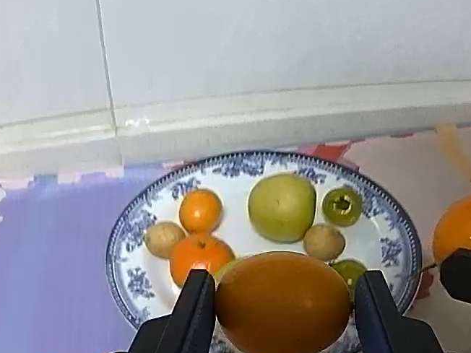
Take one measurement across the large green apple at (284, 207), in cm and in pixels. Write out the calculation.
Physical size ≈ 4.7 cm
Endpoints: (247, 204), (315, 210)
Size in the image = √((315 - 247)² + (210 - 204)²) = 68 px
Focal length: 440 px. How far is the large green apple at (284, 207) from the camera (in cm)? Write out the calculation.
Depth = focal length · physical size / size in the image = 440 · 4.7 / 68 = 30.4 cm
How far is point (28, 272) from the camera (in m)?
0.281
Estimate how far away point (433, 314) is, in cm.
26.6
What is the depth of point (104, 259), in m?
0.297
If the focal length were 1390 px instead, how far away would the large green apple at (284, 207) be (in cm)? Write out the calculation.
Depth = focal length · physical size / size in the image = 1390 · 4.7 / 68 = 96.1 cm
